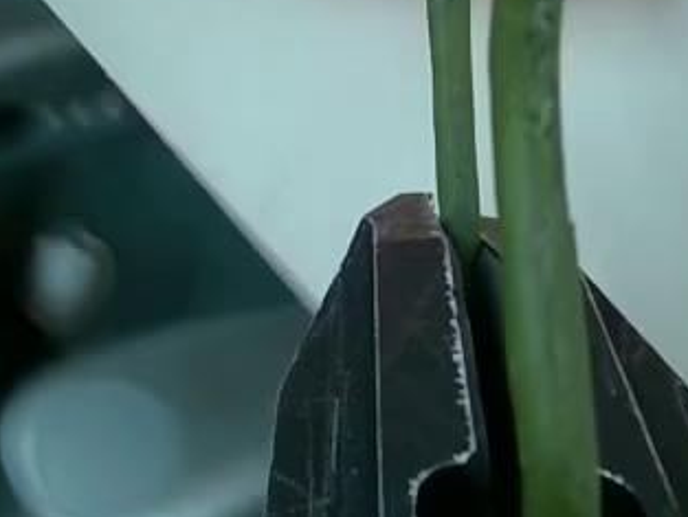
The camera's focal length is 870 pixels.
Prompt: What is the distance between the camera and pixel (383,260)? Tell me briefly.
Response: The camera is 7.4cm from pixel (383,260).

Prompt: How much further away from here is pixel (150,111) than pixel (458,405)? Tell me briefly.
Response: 15.6cm more distance.

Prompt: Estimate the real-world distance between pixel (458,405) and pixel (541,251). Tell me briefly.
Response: Around 1.2cm, point to point.

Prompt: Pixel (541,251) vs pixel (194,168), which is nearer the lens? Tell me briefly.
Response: I'd say pixel (541,251).

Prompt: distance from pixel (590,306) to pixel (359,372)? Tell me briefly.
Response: About 1.9cm.

